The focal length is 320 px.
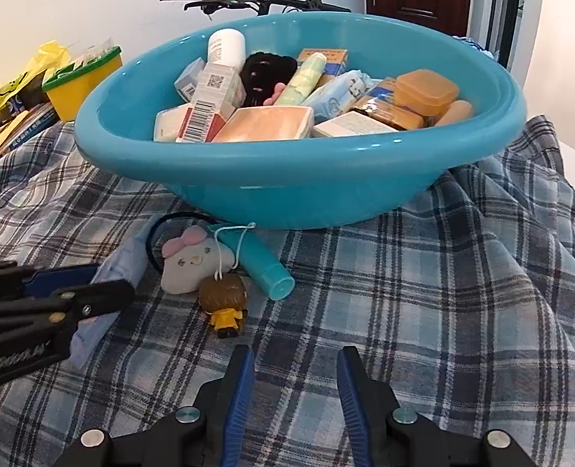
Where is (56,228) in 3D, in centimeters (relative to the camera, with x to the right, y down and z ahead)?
(-19.7, -1.1, 22.5)

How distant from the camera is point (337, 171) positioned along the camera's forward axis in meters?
0.111

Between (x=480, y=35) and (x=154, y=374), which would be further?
(x=480, y=35)

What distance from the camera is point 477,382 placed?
135mm

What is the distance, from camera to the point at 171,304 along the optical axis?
0.188m

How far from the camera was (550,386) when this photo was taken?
0.100 meters

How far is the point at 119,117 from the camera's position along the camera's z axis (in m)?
0.225

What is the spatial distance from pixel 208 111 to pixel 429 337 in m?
0.191

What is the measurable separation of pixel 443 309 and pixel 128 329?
193 millimetres

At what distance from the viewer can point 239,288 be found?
0.174 metres

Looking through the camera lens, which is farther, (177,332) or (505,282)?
(177,332)

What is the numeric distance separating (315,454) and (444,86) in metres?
0.277

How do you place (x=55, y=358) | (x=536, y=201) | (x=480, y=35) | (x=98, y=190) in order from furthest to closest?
(x=480, y=35) → (x=98, y=190) → (x=536, y=201) → (x=55, y=358)

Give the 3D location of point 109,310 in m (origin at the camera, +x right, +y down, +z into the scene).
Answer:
(-0.099, 0.040, 0.155)

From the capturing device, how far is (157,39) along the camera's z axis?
0.873 metres

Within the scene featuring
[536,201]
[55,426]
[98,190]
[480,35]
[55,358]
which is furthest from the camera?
[480,35]

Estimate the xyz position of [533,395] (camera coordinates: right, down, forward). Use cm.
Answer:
(11.6, 7.1, 10.3)

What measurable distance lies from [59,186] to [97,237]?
127 millimetres

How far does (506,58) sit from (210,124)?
8.086ft

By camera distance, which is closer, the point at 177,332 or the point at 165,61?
the point at 177,332

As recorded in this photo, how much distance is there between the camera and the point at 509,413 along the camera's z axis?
0.107 metres

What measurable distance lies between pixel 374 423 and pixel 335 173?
0.081m

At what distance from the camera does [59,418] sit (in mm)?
137
